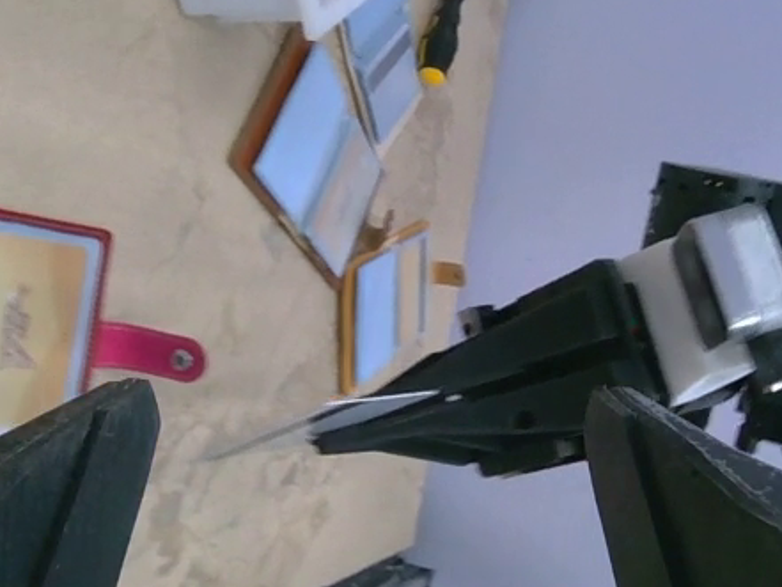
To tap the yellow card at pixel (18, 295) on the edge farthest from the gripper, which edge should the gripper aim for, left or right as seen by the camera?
left
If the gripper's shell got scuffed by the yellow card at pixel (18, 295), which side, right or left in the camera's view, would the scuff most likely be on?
left
